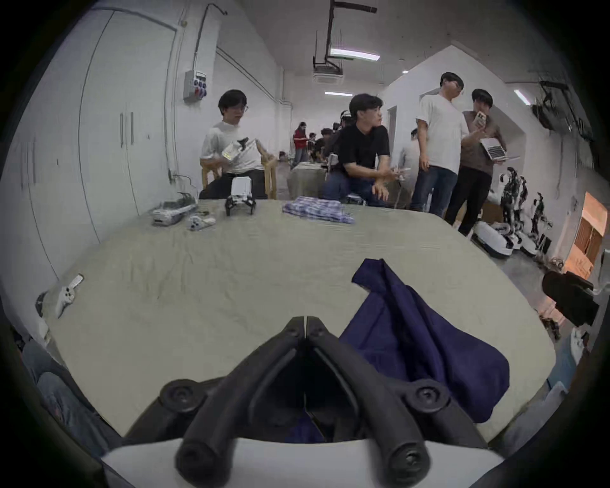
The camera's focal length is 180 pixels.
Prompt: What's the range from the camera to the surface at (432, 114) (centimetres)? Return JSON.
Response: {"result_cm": 94.7}

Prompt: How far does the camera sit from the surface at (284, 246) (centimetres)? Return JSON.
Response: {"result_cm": 61.0}

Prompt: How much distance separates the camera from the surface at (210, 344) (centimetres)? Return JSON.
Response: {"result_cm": 28.0}

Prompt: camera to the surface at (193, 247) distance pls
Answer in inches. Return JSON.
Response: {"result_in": 22.6}

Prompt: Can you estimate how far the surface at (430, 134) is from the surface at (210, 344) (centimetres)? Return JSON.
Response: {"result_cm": 177.1}

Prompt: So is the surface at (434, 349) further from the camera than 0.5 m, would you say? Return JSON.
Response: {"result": false}

